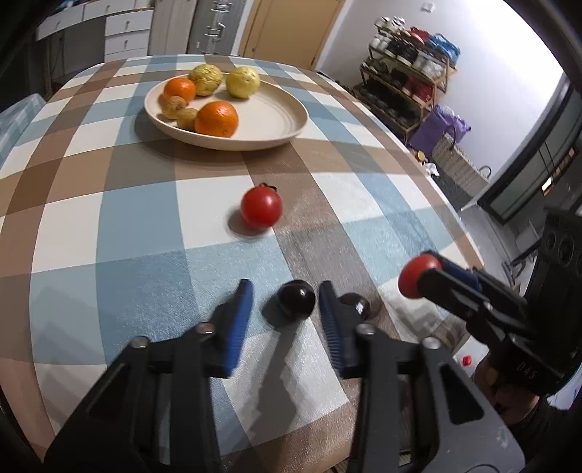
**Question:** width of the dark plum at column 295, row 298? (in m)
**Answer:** Somewhere near 0.021 m.

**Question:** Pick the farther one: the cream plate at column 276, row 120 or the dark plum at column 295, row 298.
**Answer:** I'd go with the cream plate.

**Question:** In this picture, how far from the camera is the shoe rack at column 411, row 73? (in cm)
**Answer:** That's 118.1 cm.

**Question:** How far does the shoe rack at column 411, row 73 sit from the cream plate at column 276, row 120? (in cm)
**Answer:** Close to 167.4 cm.

